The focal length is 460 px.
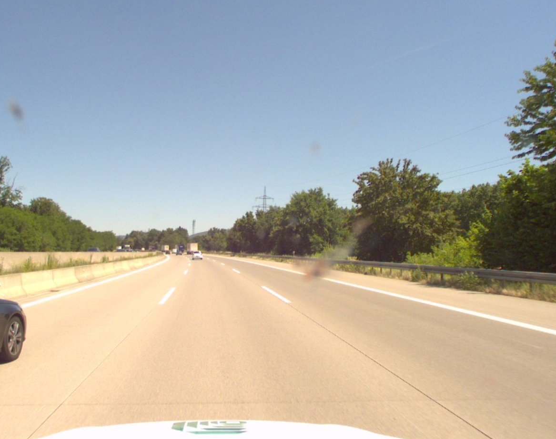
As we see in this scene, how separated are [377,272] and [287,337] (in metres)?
20.4

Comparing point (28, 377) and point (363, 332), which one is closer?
point (28, 377)

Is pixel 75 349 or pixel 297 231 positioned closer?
pixel 75 349

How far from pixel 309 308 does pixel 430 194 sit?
26.0 meters

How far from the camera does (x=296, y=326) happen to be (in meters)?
9.21

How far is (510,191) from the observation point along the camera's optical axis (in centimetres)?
2309

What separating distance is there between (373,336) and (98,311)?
691cm

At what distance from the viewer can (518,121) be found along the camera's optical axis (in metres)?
20.3

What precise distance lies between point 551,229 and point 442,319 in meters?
12.2

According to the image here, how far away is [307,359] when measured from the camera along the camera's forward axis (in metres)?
6.28

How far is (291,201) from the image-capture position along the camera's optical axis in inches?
2788

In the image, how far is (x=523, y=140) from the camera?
2012 cm

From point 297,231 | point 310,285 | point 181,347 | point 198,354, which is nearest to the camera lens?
point 198,354

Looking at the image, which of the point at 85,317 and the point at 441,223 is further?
the point at 441,223

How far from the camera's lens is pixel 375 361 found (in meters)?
6.33

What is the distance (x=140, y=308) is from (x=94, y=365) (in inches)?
242

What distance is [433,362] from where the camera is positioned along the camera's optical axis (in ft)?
21.0

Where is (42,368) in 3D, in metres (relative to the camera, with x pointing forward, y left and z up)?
(5.63, 3.15, -1.95)

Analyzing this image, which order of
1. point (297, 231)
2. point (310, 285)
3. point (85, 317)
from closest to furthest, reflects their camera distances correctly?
point (85, 317)
point (310, 285)
point (297, 231)

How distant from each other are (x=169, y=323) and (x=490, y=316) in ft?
22.6

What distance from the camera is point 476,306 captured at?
12.5 m

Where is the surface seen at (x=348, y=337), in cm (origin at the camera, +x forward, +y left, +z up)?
(807, -114, -199)

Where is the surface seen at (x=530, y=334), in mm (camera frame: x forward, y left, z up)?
(8664, -4228, -1964)
